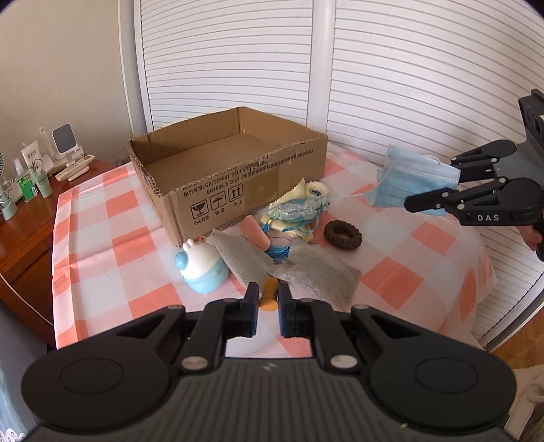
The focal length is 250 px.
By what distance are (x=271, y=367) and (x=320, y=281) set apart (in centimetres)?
17.6

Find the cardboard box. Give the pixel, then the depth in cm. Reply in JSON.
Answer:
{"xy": [217, 177], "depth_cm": 26.6}

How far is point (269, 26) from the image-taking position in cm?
48.7

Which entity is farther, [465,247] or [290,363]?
[465,247]

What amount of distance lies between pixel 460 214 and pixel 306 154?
0.220 metres

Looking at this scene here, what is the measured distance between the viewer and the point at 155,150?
0.432 m

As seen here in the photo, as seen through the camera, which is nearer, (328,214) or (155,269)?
(155,269)

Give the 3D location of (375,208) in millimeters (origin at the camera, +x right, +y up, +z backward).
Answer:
(155, 29, -345)

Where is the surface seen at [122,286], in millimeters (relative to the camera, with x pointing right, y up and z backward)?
(-163, -65, -244)

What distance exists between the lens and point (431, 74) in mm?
353

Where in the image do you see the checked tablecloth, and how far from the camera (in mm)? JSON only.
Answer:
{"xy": [101, 251], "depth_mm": 278}

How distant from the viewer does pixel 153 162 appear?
43.6cm

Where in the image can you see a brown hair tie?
(342, 230)

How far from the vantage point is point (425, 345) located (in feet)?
0.194

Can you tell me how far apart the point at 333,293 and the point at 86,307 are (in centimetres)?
26.1

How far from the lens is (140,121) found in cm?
92.9

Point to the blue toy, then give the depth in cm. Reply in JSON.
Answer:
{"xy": [202, 272], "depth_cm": 22.1}

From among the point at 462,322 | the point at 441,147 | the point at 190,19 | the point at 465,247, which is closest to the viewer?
the point at 462,322

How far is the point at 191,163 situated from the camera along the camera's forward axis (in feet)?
1.396

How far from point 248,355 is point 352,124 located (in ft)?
1.691

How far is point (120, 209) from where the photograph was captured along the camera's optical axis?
348 mm
